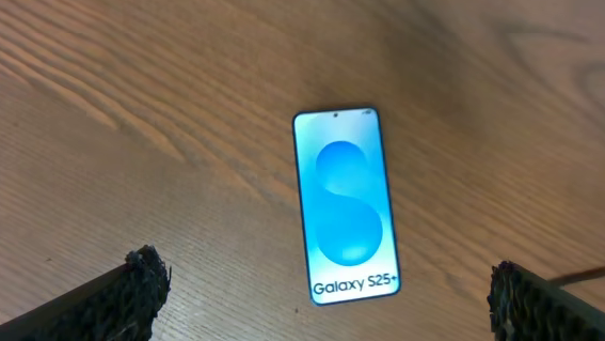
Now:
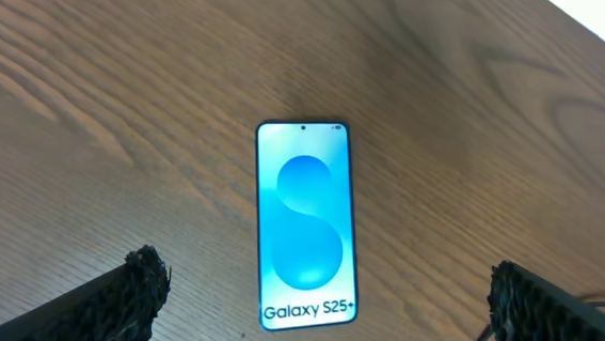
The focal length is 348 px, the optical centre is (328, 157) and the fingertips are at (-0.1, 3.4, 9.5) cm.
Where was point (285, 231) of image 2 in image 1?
[327, 213]
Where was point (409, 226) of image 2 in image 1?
[443, 201]
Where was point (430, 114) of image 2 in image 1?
[455, 93]
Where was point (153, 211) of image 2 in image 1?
[206, 202]
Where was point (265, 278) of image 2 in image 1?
[311, 257]
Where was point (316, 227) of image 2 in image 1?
[355, 207]
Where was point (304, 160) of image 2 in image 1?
[339, 145]
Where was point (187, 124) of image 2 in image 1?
[229, 121]
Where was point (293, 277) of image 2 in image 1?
[338, 255]
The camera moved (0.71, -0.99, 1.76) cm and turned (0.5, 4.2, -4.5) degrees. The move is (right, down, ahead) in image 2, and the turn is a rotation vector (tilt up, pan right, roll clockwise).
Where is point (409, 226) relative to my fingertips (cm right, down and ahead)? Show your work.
Match in image 1: (443, 201)
Lens distortion: small
Corrected for the turn = (443, 201) rotated by (-0.5, -4.2, 4.5) degrees = (412, 211)
Parallax in y = 211 - 226 = -15 px
Pixels from centre = 211 - 157 = 54 px
Depth = (focal length · move down - pixels from centre · move ahead) / parallax = (348 · (-0.99) - 54 · 1.76) / (-15) = (-344.52 - 95.04) / (-15) = -439.56 / (-15) = 29.3 cm
Right of the camera = (x - centre x) · depth / focal length = (409 - 328) · 29.3 / 348 = 6.8 cm
Down from the camera = (y - centre y) · depth / focal length = (226 - 157) · 29.3 / 348 = 5.8 cm
Offset = (right, down, depth) - fingertips = (6.8, 5.8, 29.3) - (-0.1, 3.4, 9.5) = (6.9, 2.4, 19.8) cm
Would closing now pinch that exact spot? no
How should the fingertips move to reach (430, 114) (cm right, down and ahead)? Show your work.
Match in image 1: (455, 93)
Lens distortion: small
Corrected for the turn = (455, 93) rotated by (-0.5, -4.2, 4.5) degrees = (431, 107)
Parallax in y = 107 - 114 = -7 px, too small to triangulate
Depth by eye ≈ 31.2 cm
Right of the camera = (x - centre x) · depth / focal length = (430 - 328) · 31.2 / 348 = 9.1 cm
Down from the camera = (y - centre y) · depth / focal length = (114 - 157) · 31.2 / 348 = -3.9 cm
Offset = (right, down, depth) - fingertips = (9.1, -3.9, 31.2) - (-0.1, 3.4, 9.5) = (9.2, -7.3, 21.7) cm
Would closing now pinch that exact spot? no
